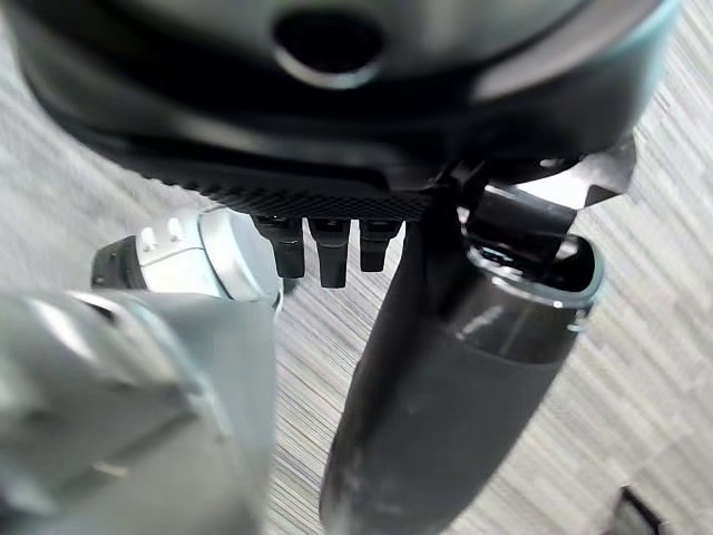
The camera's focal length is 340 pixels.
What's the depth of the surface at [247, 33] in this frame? 4.4 centimeters
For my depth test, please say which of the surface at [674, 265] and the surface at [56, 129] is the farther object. The surface at [674, 265]
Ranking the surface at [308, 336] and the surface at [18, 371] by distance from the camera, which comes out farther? The surface at [308, 336]
